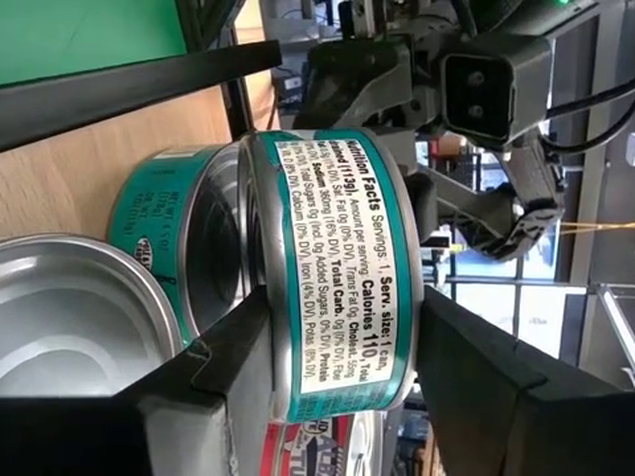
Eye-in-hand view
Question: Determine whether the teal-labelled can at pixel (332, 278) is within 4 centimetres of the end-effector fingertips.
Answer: Yes.

